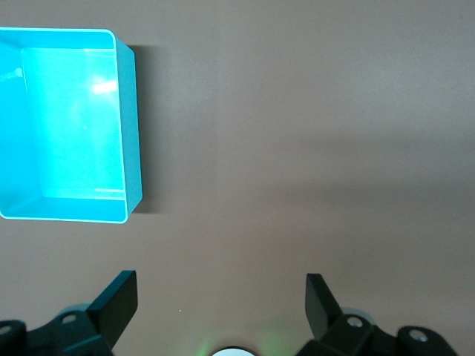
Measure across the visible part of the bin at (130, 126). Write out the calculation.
Physical size ≈ 32.7 cm
Edges: (71, 29), (71, 220)
Size in pixels = 220 - 29 = 191 px
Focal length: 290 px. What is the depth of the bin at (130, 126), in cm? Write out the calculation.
Depth = focal length · physical size / size in pixels = 290 · 32.7 / 191 = 49.6 cm
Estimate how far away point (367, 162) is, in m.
0.576
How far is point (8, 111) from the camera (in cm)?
53.1
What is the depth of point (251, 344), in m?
0.690
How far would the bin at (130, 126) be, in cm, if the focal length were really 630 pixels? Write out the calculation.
Depth = focal length · physical size / size in pixels = 630 · 32.7 / 191 = 107.9 cm
